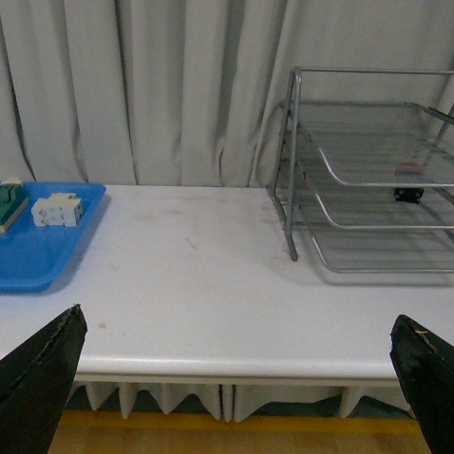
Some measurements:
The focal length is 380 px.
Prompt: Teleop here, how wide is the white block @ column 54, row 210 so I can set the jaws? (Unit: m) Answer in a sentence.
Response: In reality, the white block @ column 54, row 210 is 0.084 metres wide.

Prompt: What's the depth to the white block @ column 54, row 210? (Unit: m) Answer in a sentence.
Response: From the viewpoint of this photo, the white block @ column 54, row 210 is 0.645 metres away.

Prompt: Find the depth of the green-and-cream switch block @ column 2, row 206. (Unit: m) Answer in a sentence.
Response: Relative to the camera, the green-and-cream switch block @ column 2, row 206 sits at a depth of 0.658 metres.

